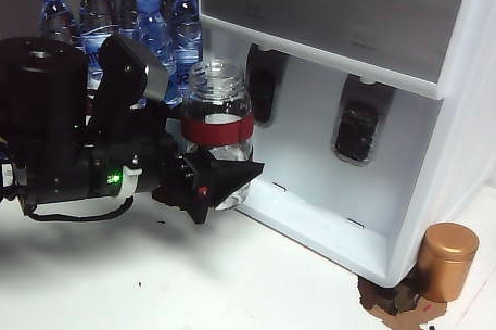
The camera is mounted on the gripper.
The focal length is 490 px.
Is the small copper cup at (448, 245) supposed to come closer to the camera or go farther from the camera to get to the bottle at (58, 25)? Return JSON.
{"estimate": "farther"}
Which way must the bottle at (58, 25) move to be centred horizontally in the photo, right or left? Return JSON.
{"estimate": "right"}
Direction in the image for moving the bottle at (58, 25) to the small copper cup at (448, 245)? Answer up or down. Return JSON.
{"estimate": "down"}
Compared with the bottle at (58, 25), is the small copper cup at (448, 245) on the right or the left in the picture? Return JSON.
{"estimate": "right"}
